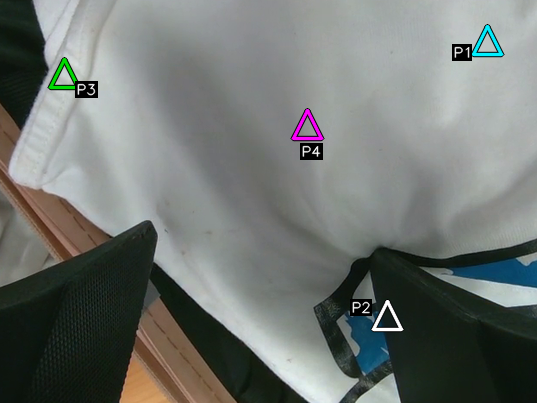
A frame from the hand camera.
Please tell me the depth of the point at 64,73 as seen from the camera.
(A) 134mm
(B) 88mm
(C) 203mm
(A) 134mm
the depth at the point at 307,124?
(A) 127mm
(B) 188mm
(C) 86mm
(A) 127mm
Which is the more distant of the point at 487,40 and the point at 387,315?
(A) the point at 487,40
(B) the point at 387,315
(B) the point at 387,315
